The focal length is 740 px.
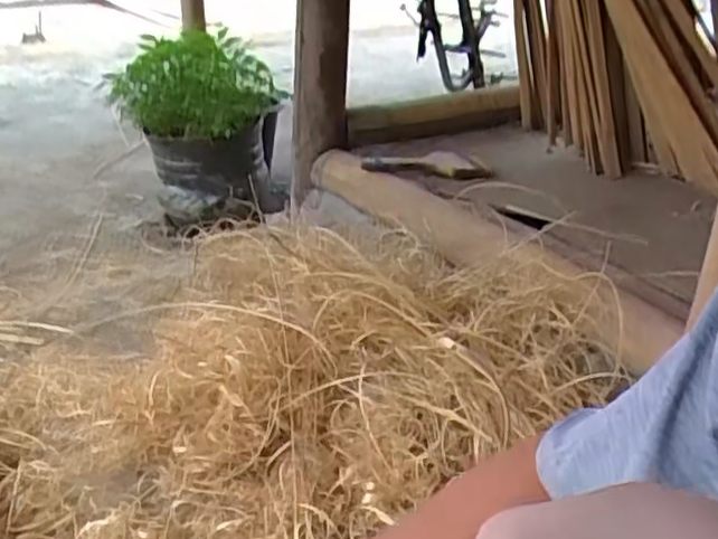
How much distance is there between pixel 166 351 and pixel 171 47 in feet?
2.245

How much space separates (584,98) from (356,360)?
773 mm

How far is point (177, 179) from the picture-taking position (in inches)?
55.83

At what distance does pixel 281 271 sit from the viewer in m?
0.999

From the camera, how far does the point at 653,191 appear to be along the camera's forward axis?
3.963ft

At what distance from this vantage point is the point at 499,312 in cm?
87.8

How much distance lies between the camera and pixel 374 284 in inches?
35.06

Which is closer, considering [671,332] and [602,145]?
[671,332]

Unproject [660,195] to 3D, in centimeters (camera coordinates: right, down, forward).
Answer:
(47.8, -11.8, 118.2)

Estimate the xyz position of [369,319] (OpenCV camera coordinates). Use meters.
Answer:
(0.013, 0.061, 0.906)

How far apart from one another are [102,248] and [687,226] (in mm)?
1050

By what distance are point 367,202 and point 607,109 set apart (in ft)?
1.607

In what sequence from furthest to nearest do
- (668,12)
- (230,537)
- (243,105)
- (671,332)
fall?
1. (243,105)
2. (668,12)
3. (671,332)
4. (230,537)

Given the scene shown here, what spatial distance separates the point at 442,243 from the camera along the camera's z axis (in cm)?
105.1

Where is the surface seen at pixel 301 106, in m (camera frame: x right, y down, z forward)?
(-0.090, -0.253, 1.158)

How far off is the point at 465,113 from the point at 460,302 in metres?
0.670

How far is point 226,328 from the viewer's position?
87.0 cm

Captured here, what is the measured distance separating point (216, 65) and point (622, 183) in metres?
0.803

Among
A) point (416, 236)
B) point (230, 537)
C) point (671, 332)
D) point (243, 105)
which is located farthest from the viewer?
point (243, 105)

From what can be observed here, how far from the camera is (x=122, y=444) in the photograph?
2.563ft

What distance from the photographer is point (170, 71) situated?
136.2 cm

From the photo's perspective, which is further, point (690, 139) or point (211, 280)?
point (690, 139)

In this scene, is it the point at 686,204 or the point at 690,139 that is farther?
the point at 690,139
